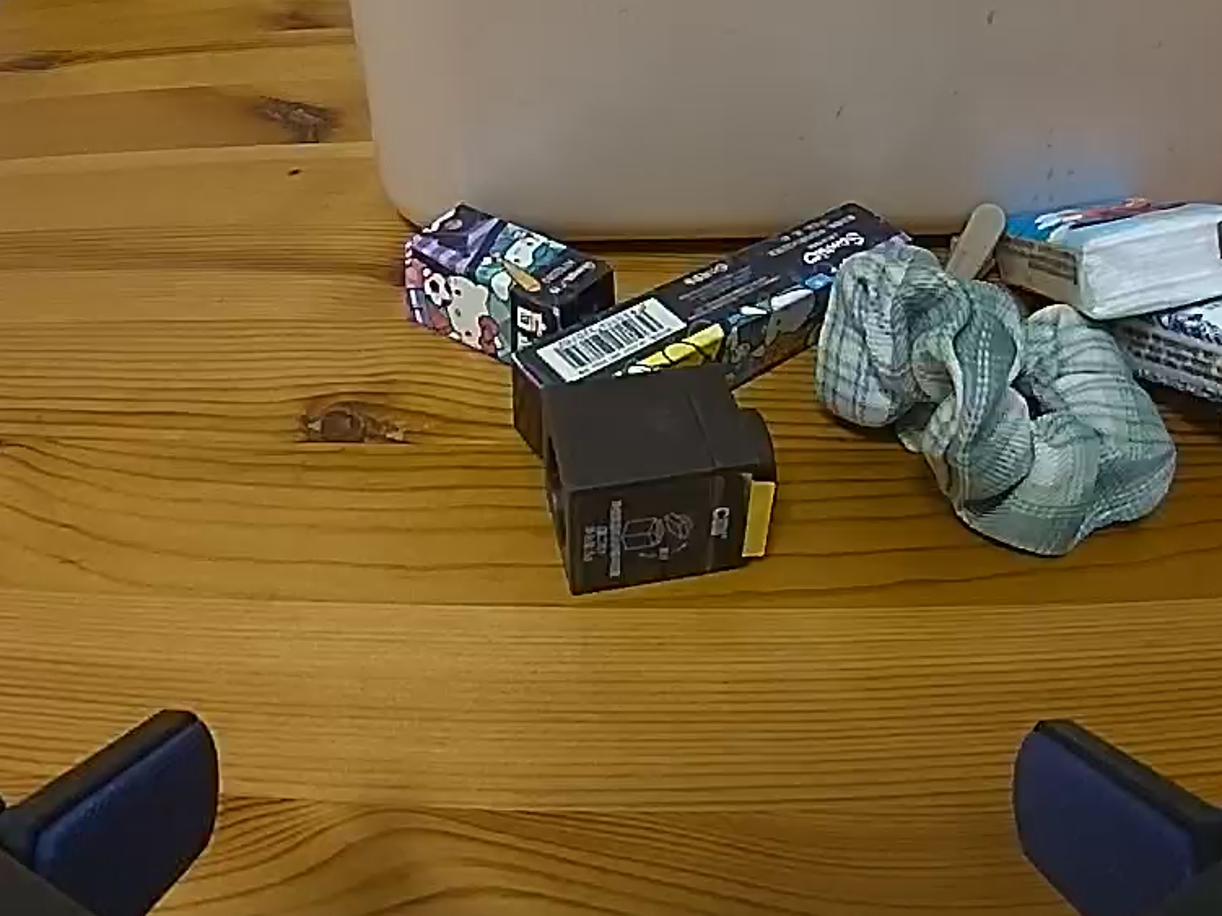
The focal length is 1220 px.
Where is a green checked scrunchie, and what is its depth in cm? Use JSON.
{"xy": [995, 392], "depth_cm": 23.4}
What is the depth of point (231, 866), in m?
0.204
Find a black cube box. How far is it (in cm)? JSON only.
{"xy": [661, 482], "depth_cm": 23.6}
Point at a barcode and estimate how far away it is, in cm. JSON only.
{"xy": [609, 342], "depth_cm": 27.7}
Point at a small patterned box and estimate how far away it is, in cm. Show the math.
Position in the image: (498, 279)
Edges: (479, 351), (529, 229)
Size in the image = √((529 - 479)² + (351 - 229)²) = 132 px
Physical size ≈ 3.4 cm
Depth = focal length · physical size / size in the image = 1220 · 3.4 / 132 = 31.4 cm
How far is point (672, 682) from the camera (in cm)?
23.7
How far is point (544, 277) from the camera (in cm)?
29.7
